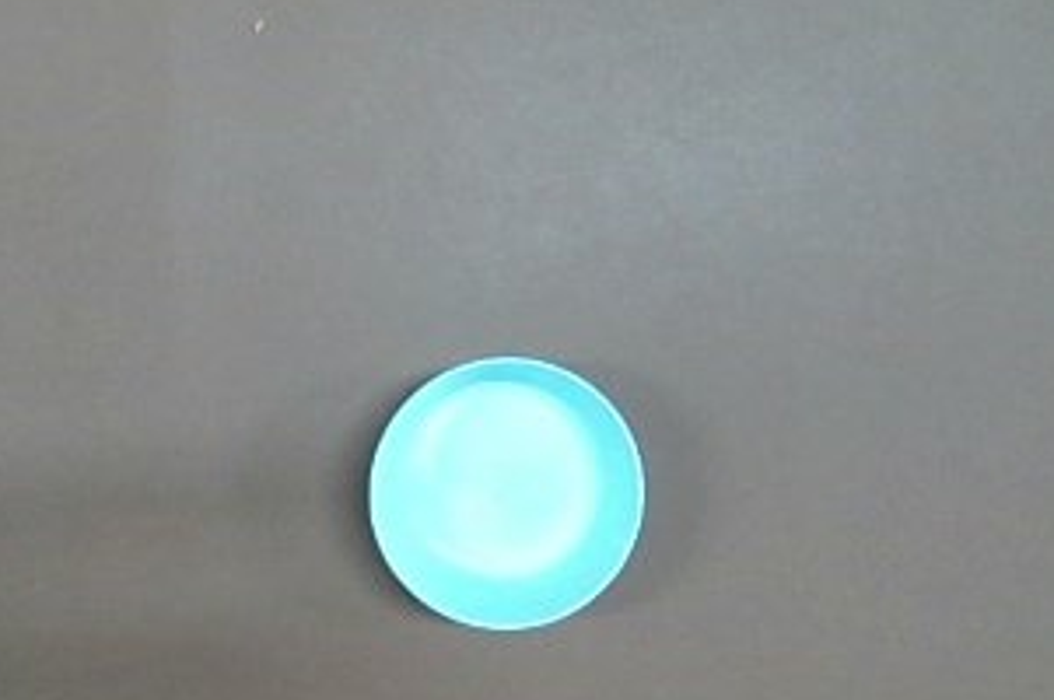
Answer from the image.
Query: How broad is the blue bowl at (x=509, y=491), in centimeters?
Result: 12.4 centimeters
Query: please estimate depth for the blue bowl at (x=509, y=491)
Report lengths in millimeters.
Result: 628 millimeters
